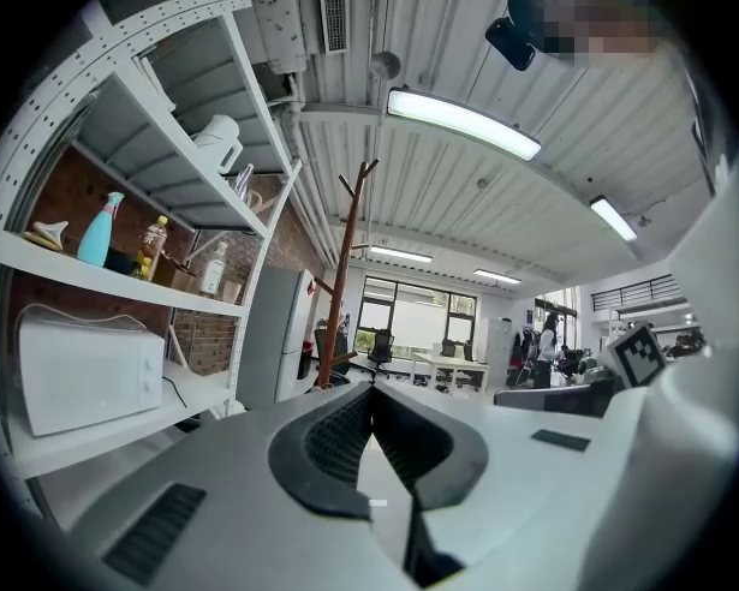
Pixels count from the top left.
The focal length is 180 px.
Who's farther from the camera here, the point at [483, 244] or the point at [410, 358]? the point at [410, 358]
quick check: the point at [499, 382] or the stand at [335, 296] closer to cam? the stand at [335, 296]
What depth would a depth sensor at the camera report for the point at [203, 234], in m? ~1.02 metres
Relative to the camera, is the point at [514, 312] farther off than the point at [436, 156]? yep
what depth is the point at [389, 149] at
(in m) ~1.63 metres
